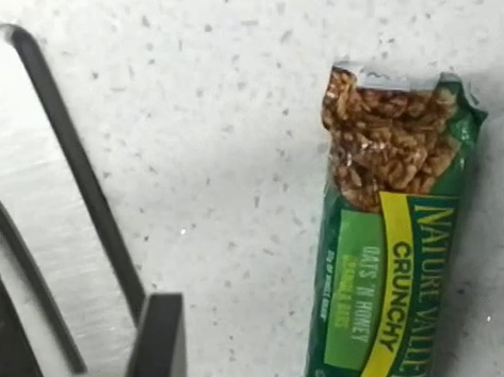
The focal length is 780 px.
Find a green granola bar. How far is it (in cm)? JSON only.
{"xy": [404, 127], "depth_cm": 23.0}
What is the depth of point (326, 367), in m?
0.250
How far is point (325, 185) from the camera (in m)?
0.246
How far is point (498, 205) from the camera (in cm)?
25.2
